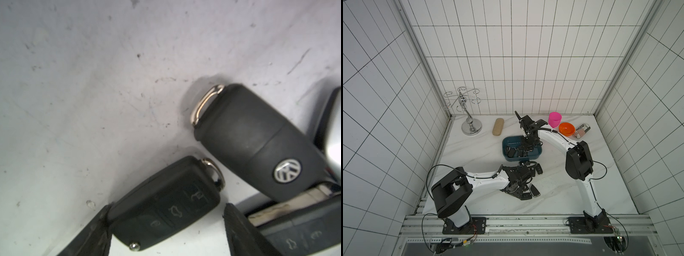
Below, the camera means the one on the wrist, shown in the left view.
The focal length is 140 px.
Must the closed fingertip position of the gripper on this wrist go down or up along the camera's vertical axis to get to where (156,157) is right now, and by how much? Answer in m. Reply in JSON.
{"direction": "up", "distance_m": 0.034}

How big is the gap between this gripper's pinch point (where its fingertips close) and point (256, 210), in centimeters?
6.2

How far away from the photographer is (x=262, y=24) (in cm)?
6.5

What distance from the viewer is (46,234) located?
9.7 centimetres

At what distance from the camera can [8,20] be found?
5.9 centimetres

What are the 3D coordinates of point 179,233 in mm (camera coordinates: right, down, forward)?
(6, 69, 101)

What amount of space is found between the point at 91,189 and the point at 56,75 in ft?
0.21

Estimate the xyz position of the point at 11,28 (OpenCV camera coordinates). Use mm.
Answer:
(-72, -41, 60)

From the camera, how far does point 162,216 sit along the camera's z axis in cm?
7.6

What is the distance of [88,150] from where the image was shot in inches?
3.11

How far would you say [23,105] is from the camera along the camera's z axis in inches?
2.75

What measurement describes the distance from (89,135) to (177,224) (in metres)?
0.07

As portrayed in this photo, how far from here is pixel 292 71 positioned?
0.07 m

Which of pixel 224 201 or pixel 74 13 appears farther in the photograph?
pixel 224 201

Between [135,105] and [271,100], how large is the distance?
0.07 meters

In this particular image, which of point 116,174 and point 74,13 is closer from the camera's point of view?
point 74,13

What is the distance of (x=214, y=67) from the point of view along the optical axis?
0.228 ft

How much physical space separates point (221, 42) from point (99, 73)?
0.06m

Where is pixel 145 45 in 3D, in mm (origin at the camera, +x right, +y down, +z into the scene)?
(-12, -35, 65)

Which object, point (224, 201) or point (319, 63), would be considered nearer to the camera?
point (319, 63)

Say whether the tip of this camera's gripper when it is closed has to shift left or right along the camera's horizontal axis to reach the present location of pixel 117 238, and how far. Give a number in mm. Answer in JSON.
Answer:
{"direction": "left", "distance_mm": 25}

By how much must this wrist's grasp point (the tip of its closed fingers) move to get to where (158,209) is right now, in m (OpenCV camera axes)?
(-0.001, -0.010, -0.020)

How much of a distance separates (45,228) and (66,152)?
6.1cm

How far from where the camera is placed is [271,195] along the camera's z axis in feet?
0.25

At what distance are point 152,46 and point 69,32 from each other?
0.125 feet
